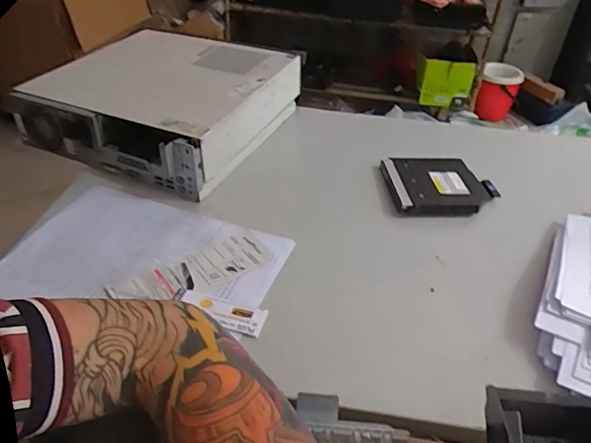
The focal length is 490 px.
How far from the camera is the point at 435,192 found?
69.8 centimetres

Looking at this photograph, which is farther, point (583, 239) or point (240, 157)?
point (240, 157)

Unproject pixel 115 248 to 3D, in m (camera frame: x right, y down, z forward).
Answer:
(-0.271, 0.040, 0.729)

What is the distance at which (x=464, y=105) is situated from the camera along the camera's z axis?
259.5cm

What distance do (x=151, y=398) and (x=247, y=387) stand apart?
0.06 meters

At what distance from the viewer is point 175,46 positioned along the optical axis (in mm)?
971

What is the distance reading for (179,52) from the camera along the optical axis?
95.6cm

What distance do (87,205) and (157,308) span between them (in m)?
0.47

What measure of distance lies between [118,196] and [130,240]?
7.1 cm

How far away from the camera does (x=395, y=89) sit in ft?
8.89

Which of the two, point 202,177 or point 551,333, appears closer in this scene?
point 551,333

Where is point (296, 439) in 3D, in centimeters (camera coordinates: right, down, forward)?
(0.1, 12.3, 27.5)

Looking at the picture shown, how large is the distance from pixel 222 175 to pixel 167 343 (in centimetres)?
47.4

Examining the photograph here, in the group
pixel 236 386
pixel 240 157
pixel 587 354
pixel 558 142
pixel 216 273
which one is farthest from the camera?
pixel 558 142

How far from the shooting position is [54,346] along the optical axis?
0.29 meters

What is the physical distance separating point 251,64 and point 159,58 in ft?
0.69

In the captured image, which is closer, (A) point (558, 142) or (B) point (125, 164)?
(B) point (125, 164)

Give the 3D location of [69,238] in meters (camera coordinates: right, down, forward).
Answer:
(-0.352, 0.026, 0.754)

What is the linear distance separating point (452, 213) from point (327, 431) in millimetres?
420

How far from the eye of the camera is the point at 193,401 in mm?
287

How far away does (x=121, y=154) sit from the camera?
761 mm

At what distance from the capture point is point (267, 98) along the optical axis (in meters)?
0.82

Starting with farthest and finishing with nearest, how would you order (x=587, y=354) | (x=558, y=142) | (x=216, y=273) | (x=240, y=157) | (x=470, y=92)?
(x=470, y=92) → (x=558, y=142) → (x=240, y=157) → (x=216, y=273) → (x=587, y=354)
